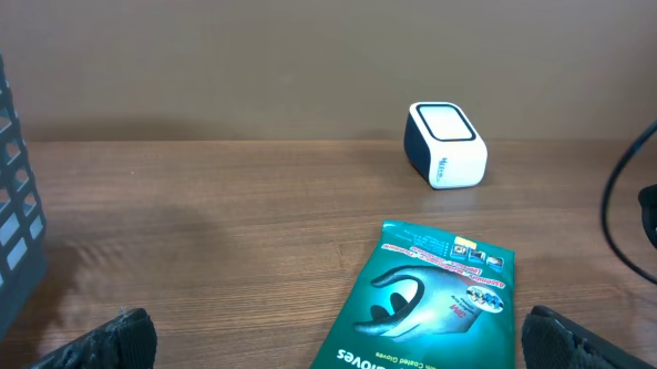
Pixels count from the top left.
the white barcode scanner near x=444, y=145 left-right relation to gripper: right
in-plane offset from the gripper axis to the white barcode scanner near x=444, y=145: 13.6 cm right, 7.3 cm down
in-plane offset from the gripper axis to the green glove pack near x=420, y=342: 5.7 cm right, 13.4 cm down
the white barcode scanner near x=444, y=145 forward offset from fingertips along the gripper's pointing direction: 39.2 cm
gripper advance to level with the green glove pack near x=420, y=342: 11.7 cm
